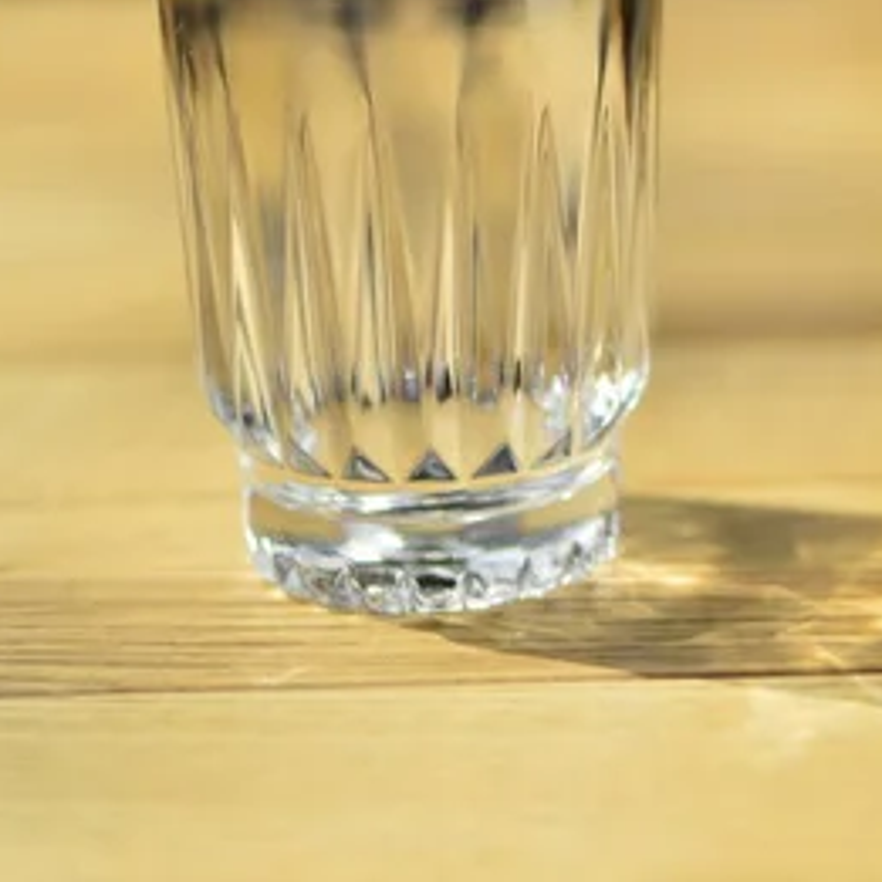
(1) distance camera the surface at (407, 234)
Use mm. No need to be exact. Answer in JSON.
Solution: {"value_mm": 516}
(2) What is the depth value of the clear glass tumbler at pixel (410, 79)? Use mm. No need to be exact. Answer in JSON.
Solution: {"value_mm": 505}
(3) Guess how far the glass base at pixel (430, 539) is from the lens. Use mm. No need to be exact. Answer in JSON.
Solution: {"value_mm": 515}
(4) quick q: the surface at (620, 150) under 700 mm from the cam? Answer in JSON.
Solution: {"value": true}
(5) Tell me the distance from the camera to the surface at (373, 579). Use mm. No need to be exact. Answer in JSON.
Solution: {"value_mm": 515}
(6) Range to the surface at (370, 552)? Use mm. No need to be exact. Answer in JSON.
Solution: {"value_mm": 516}
